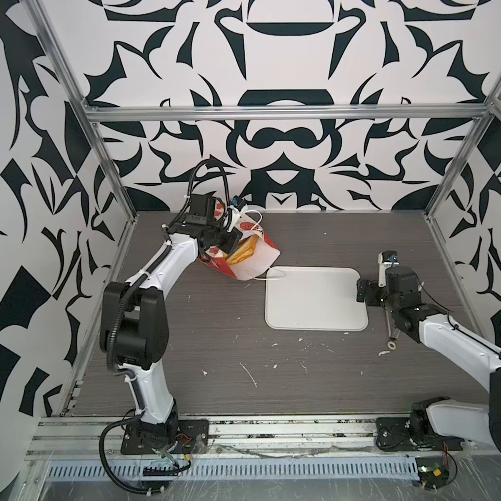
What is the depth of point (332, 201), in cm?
125.3
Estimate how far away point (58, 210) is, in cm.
85.4
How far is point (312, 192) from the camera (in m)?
1.210
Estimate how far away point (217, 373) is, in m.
0.852
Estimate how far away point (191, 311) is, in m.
0.974
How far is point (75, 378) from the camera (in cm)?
89.0
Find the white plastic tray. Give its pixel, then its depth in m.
(323, 299), 0.981 m
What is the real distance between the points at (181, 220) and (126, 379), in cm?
35.5
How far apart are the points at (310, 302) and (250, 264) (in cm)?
23.5
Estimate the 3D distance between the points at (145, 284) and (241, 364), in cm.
45.2
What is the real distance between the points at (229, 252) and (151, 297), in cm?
35.8
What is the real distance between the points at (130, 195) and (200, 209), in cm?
62.2
